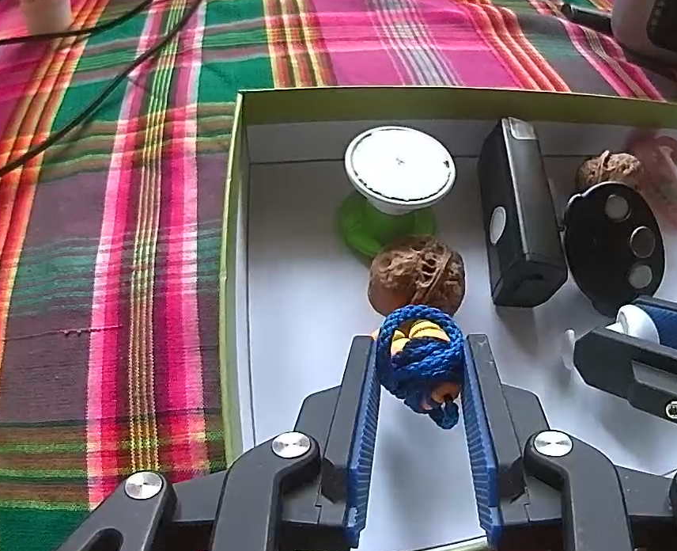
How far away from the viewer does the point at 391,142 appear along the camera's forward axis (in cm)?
14.9

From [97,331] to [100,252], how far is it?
31 mm

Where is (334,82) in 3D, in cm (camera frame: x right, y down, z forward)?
(-0.3, -9.0, 21.8)

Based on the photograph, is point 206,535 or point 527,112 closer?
point 206,535

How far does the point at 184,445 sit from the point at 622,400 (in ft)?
0.441

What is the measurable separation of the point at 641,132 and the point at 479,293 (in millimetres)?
119

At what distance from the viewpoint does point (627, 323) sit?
126 mm

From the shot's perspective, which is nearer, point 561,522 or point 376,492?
point 561,522

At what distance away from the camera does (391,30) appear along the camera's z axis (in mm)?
253

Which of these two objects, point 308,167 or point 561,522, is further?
point 308,167

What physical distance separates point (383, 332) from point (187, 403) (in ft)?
0.205

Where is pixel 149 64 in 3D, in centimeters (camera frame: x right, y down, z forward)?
(-10.4, -10.6, 22.6)

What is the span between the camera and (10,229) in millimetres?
166

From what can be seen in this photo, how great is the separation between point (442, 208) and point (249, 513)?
0.446ft

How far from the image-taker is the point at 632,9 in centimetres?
23.9

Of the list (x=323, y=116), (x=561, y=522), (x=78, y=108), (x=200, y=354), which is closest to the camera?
(x=561, y=522)

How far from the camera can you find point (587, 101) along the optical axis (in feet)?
0.564

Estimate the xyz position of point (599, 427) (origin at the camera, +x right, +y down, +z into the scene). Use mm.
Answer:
(79, 49, 131)

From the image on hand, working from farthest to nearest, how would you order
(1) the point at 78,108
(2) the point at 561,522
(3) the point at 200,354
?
(1) the point at 78,108
(3) the point at 200,354
(2) the point at 561,522

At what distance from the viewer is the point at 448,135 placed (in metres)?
0.180

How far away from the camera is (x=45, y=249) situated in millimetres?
162

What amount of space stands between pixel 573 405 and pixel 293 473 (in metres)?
0.098

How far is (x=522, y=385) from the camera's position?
13.9 centimetres
